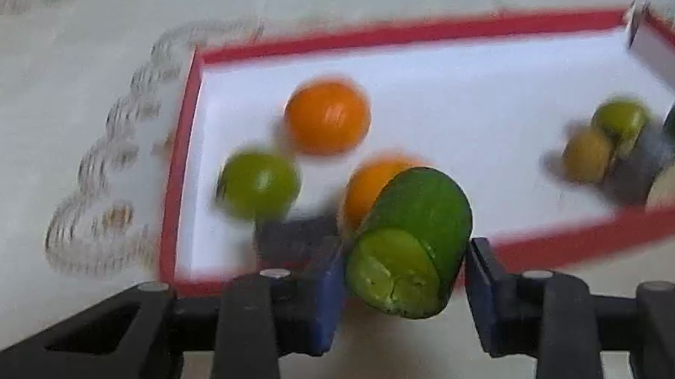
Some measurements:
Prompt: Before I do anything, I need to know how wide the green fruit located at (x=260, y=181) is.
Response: 3.5 centimeters

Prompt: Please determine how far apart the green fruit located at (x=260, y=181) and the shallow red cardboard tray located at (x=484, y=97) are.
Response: 15.9 centimeters

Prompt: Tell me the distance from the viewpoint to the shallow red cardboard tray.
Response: 34.0 centimeters

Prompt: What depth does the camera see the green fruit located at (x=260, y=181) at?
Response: 23.2 centimeters

